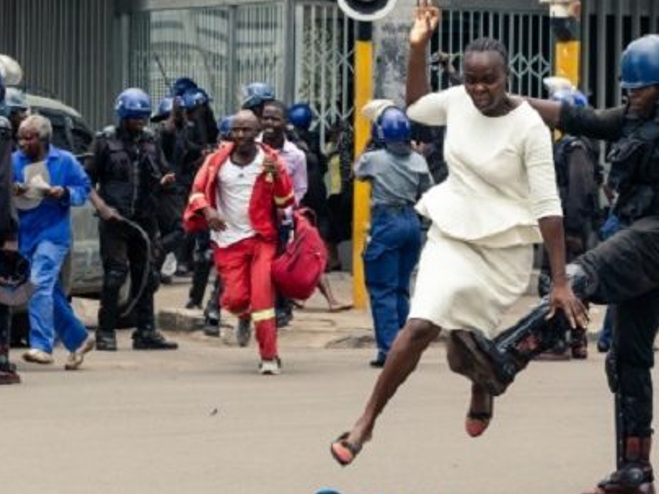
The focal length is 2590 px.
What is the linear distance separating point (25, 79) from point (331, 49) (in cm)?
583

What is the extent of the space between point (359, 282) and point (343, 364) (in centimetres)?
313

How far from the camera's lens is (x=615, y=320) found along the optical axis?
33.2 feet

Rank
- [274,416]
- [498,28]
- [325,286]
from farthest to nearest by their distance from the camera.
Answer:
[498,28], [325,286], [274,416]

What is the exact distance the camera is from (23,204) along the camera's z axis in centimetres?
1551

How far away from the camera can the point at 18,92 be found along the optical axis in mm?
17240

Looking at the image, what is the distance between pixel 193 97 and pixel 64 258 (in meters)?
4.71

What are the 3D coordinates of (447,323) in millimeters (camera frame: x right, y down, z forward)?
(453, 294, 9907)

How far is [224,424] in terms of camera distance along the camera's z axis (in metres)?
12.7

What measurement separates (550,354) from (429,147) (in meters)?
2.23

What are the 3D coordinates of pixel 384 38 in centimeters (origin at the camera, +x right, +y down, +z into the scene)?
(40, -152, 1879)

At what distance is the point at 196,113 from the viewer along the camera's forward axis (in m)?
20.5

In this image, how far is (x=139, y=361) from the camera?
16445 mm

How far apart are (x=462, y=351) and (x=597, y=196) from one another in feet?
26.4

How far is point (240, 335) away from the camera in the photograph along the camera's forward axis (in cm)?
1760

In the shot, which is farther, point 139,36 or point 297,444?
point 139,36

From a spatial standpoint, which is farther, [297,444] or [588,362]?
[588,362]

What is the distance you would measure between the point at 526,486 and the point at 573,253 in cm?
666

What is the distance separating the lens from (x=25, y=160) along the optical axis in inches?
614

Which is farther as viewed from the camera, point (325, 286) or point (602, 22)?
point (602, 22)

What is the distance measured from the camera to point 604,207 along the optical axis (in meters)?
20.8

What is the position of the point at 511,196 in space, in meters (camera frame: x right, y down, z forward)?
(0.71, -0.20, 10.08)

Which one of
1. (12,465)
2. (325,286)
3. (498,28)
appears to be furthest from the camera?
(498,28)
